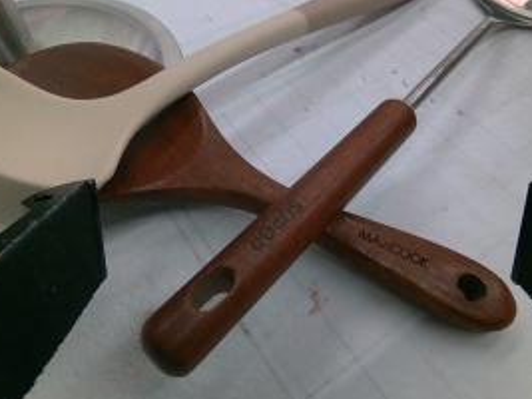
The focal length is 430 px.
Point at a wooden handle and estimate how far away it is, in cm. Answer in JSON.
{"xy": [190, 324], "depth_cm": 12.0}
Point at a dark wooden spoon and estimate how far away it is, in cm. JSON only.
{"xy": [182, 164], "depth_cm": 16.3}
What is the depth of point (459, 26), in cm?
25.0
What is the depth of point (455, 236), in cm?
17.3
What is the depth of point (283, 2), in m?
0.260
